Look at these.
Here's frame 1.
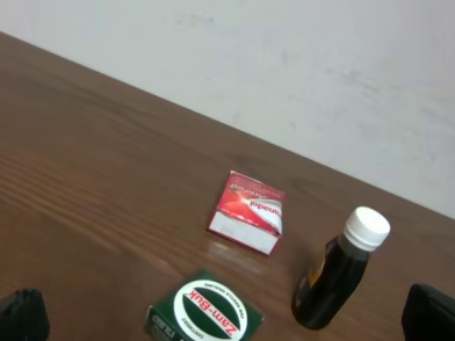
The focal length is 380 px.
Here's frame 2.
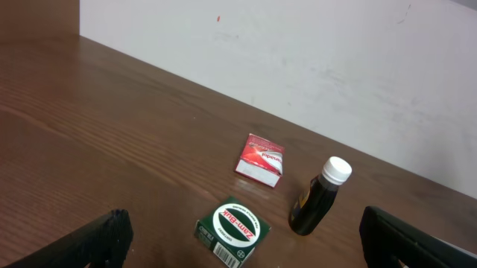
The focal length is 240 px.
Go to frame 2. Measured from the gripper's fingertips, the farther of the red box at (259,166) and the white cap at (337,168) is the red box.
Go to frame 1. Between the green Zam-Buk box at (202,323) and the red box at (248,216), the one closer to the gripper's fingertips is the green Zam-Buk box.
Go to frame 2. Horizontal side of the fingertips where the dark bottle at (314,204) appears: right
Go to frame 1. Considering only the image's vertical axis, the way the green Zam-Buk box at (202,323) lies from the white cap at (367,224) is down.
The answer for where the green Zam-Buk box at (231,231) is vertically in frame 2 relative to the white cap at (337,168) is down.
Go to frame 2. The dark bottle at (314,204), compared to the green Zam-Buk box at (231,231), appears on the right side in the image.
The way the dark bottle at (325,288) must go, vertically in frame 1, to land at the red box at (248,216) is up.
